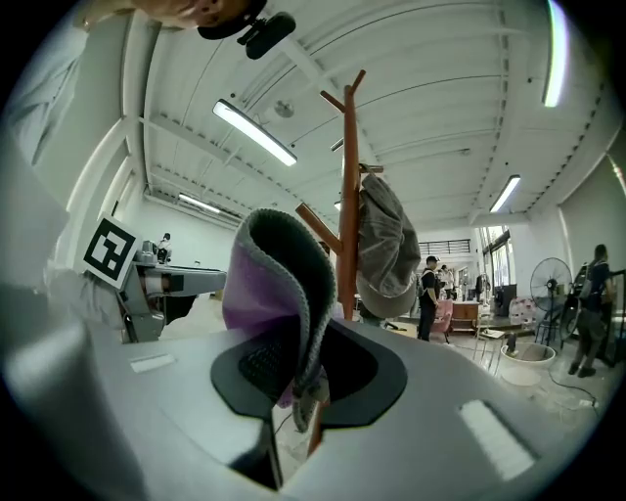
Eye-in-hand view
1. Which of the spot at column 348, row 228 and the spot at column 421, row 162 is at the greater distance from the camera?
spot at column 421, row 162
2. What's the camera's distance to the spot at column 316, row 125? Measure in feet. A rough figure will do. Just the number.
5
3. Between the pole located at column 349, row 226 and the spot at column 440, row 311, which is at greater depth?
spot at column 440, row 311
